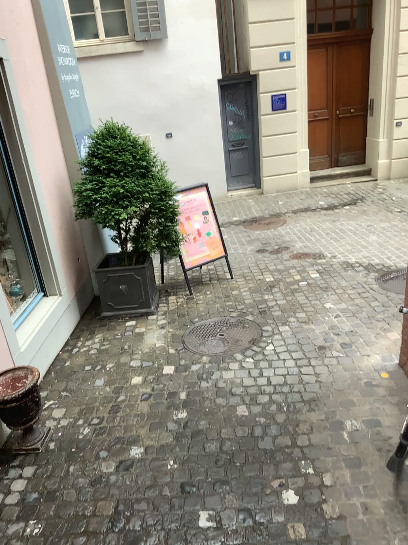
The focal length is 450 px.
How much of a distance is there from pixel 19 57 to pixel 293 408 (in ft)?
11.8

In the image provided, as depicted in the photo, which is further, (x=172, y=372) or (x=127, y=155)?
(x=127, y=155)

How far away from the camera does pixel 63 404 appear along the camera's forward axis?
3320 mm

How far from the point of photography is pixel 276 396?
315cm

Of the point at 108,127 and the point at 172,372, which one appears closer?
the point at 172,372

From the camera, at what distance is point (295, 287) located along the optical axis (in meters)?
4.77

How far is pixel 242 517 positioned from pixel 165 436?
0.76 m

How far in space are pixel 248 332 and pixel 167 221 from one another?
4.69 feet

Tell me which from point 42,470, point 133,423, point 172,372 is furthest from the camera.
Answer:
point 172,372

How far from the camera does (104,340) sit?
4.17 m

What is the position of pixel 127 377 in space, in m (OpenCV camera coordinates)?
(-0.59, 0.86, 3.56)

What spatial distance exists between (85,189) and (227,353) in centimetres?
205

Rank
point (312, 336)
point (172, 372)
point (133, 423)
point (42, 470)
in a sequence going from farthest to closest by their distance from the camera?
point (312, 336)
point (172, 372)
point (133, 423)
point (42, 470)

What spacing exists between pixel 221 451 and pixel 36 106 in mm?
3268

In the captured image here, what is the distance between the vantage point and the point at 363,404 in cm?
297

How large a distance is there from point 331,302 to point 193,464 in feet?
7.40

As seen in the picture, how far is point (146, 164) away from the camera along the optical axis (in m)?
4.35

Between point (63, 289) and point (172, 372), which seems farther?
point (63, 289)

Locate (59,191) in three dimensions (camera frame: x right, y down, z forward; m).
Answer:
(-1.37, -0.71, 4.33)

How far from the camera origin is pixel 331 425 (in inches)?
112

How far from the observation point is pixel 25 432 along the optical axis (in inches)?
115

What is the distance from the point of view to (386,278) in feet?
15.4

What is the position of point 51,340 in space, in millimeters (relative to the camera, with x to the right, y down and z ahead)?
(-1287, 626, 3840)
